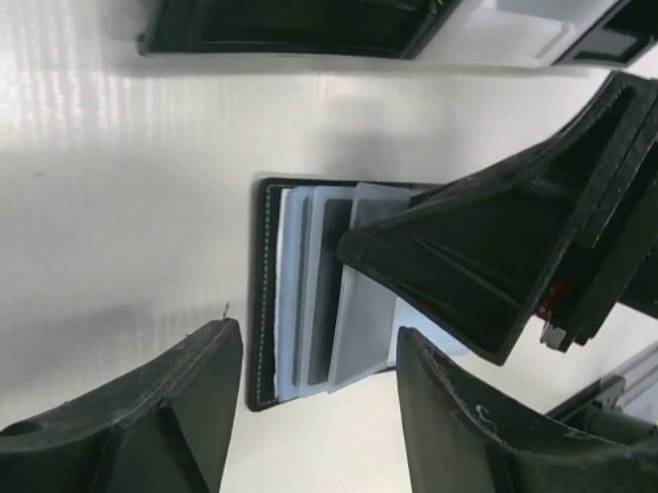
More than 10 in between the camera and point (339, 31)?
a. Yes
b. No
b
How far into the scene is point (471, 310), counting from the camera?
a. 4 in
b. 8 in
b
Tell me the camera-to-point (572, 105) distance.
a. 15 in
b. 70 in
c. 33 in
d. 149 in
a
